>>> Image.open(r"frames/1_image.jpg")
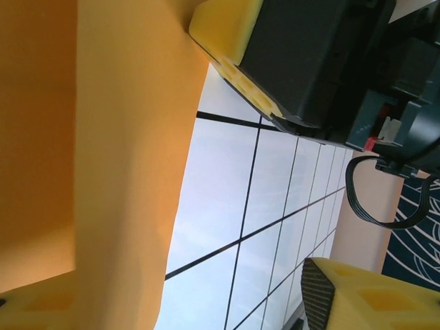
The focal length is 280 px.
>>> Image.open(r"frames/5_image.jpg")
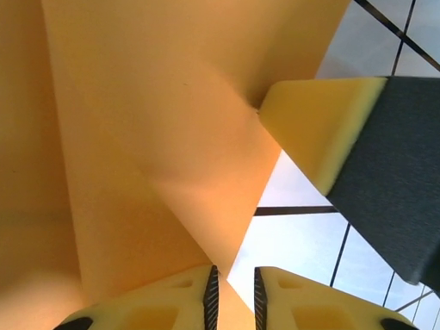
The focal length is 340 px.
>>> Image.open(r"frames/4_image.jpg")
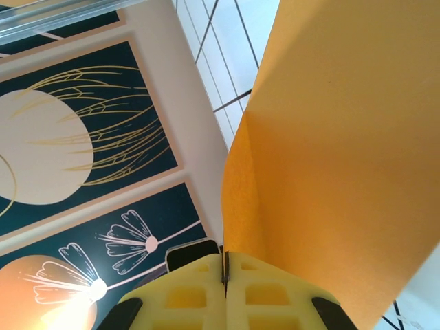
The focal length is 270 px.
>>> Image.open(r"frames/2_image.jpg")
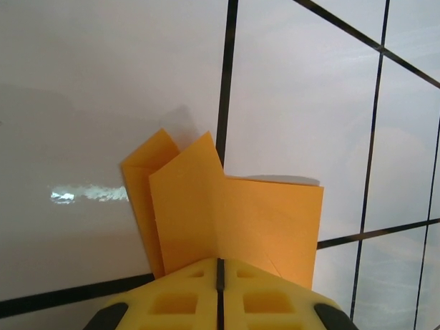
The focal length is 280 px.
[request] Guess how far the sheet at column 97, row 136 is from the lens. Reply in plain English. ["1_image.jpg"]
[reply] Around 11.5 cm.
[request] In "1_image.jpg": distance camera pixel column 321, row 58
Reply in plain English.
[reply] 11.5 cm or so.
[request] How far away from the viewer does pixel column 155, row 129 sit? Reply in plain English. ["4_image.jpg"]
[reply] Somewhere near 64.1 cm.
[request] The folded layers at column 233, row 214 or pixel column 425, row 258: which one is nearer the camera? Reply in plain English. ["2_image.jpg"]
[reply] It looks like the folded layers at column 233, row 214 is nearer.
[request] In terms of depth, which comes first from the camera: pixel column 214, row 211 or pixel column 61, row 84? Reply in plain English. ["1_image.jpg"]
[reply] Pixel column 61, row 84 is in front.
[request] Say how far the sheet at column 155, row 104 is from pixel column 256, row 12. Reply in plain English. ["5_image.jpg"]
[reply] Somewhere around 4.8 cm.
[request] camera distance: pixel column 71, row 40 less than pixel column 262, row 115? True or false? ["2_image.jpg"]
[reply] true
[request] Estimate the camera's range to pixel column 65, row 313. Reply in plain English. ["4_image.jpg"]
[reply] Roughly 64.1 cm.
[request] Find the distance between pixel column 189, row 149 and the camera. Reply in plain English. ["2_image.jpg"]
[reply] 8.4 cm from the camera.
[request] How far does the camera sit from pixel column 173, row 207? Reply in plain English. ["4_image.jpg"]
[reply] Close to 67.1 cm.
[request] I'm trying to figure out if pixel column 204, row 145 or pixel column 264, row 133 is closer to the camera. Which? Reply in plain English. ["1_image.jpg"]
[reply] That would be pixel column 204, row 145.
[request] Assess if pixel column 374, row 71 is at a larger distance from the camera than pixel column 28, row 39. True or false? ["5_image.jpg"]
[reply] true
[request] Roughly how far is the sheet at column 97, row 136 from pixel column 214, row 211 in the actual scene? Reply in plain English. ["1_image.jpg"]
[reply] 10.8 cm
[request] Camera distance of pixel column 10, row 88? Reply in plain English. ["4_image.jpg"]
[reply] Pixel column 10, row 88 sits about 57.6 cm away.
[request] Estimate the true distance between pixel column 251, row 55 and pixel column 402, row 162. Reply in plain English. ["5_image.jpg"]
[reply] Best guess: 6.2 cm.
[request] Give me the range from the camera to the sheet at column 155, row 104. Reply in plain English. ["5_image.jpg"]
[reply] It's about 10.1 cm away.
